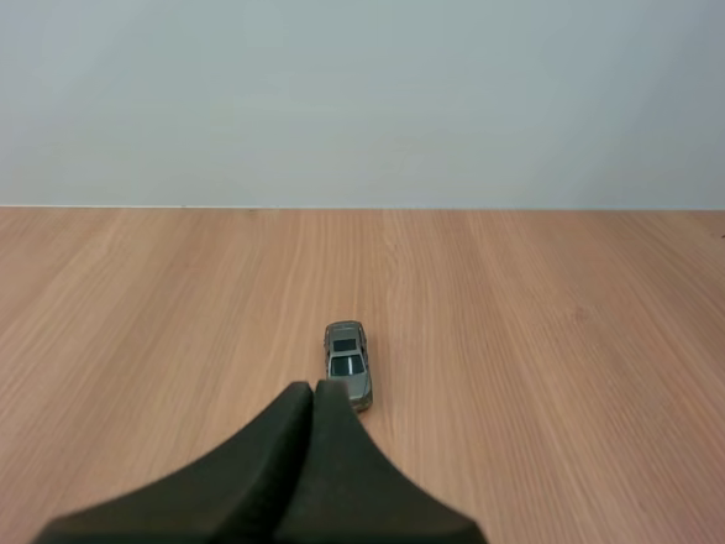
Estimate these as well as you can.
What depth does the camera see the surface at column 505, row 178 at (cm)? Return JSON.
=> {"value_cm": 47}
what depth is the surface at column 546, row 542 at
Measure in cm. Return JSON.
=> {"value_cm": 22}
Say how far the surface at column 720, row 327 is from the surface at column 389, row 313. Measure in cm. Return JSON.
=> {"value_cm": 24}
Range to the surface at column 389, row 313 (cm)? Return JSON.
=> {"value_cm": 35}
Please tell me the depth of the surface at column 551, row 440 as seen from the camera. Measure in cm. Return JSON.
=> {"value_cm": 26}
